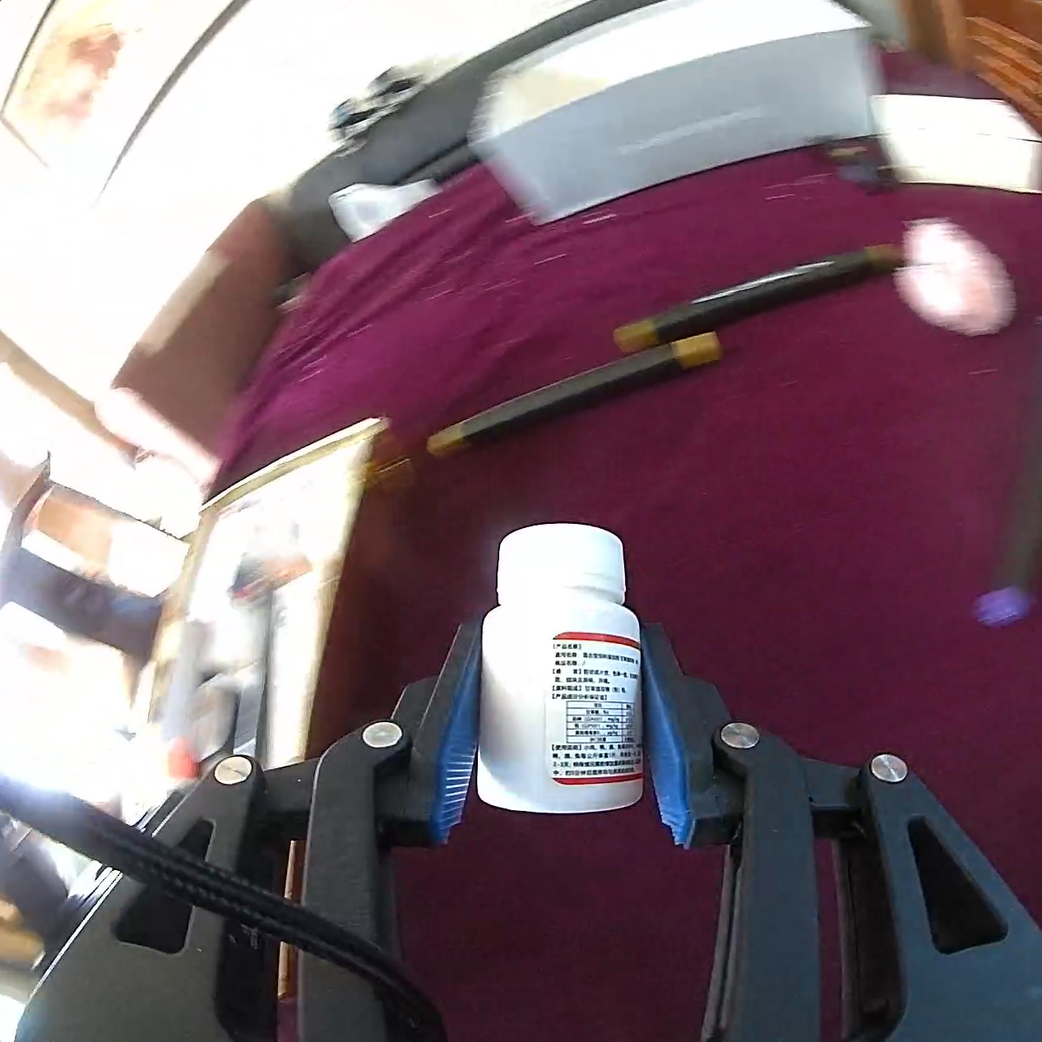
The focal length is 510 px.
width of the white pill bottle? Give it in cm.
3
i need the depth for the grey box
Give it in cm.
24
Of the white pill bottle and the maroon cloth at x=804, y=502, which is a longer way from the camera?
maroon cloth
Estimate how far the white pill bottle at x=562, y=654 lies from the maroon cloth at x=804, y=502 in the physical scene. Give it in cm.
13
